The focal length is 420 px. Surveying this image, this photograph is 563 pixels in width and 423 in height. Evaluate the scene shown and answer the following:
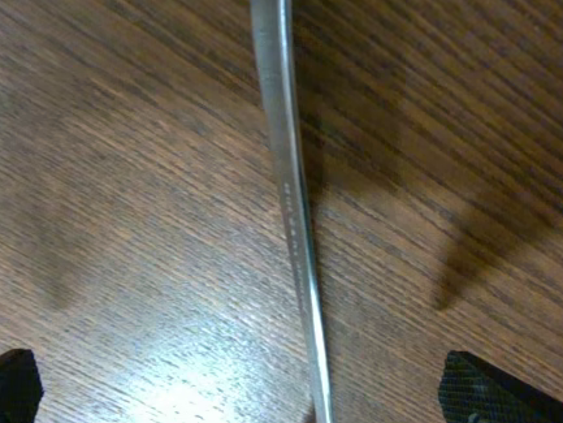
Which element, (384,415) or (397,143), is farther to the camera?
(384,415)

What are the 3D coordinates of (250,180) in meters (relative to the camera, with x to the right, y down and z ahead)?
(-0.007, -0.007, 0.097)

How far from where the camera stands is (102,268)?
0.329 feet

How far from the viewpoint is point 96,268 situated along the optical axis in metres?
0.100

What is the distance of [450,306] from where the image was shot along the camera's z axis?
0.112 m

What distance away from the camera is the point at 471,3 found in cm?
9.0

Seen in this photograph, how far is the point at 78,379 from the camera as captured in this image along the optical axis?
0.110m

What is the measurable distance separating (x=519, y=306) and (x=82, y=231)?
11.1 centimetres

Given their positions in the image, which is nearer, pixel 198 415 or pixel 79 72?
pixel 79 72

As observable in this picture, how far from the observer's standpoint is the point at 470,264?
0.356 ft

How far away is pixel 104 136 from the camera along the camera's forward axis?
0.297ft

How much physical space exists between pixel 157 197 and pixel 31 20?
0.045 meters

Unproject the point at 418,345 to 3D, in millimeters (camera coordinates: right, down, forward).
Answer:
(36, 35, 115)

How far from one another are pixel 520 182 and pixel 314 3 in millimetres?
62

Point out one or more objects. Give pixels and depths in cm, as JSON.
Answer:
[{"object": "metal utensil handle", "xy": [288, 191], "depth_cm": 9.8}]

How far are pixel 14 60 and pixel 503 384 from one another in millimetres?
115

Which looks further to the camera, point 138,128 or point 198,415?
point 198,415

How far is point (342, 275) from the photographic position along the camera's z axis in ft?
0.350
